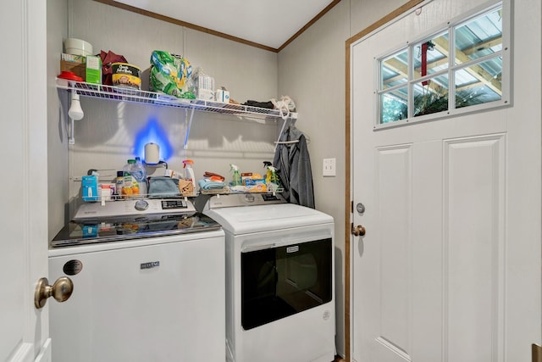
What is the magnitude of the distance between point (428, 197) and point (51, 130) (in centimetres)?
188

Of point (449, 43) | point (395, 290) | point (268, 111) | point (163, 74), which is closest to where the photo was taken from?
point (449, 43)

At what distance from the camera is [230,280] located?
1.41 metres

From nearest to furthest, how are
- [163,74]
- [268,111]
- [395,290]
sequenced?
[395,290]
[163,74]
[268,111]

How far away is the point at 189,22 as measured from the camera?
198 cm

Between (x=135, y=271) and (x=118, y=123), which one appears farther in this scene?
(x=118, y=123)

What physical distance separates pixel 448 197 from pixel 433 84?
1.89ft

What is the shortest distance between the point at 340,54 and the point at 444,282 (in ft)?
5.04

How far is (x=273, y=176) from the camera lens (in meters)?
2.15

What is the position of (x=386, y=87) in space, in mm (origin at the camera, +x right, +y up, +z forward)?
(691, 557, 1462)

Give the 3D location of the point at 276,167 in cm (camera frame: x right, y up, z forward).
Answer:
(5, 12, 225)

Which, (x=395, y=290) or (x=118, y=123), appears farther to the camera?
(x=118, y=123)

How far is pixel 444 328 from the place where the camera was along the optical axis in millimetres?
1172

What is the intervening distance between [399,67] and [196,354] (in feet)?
6.37

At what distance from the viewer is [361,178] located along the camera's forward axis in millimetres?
1580

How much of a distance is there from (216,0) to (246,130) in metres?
0.98

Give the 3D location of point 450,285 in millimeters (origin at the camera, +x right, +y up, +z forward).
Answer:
(843, -488, 1146)

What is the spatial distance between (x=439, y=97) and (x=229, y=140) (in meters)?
1.56

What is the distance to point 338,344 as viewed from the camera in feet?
5.75

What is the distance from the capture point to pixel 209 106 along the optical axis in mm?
1890

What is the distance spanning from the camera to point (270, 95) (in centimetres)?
244

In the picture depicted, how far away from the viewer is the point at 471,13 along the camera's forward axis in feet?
3.50

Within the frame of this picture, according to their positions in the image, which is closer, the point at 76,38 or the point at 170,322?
the point at 170,322
